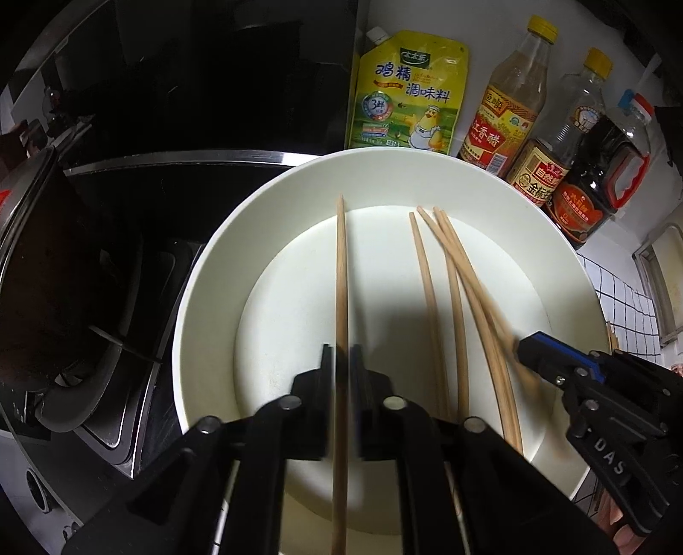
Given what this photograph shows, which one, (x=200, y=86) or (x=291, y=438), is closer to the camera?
(x=291, y=438)

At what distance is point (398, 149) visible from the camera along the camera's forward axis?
0.584 ft

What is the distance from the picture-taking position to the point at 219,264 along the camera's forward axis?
0.443 ft

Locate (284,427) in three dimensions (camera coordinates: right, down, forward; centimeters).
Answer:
(-1.7, 4.2, 6.8)

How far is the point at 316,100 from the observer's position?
214 millimetres

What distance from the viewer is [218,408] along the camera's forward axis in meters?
0.12

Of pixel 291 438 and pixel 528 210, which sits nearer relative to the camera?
pixel 291 438

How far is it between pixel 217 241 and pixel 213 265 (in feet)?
0.04

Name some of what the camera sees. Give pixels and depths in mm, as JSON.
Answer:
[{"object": "white plate", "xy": [205, 299], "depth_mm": 127}, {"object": "yellow seasoning pouch", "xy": [409, 94], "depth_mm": 233}, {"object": "single chopstick", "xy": [341, 265], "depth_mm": 184}]

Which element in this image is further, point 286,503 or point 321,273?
point 321,273

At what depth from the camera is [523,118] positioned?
0.17 m

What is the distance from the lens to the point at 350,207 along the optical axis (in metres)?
0.21

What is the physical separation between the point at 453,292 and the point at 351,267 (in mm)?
81

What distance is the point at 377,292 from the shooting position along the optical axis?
0.18 m

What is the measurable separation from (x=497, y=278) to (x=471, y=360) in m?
0.08

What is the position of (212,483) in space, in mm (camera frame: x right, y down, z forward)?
(-34, 51, 48)

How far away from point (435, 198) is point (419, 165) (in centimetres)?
3.7

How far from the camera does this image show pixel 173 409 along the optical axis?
0.15 meters
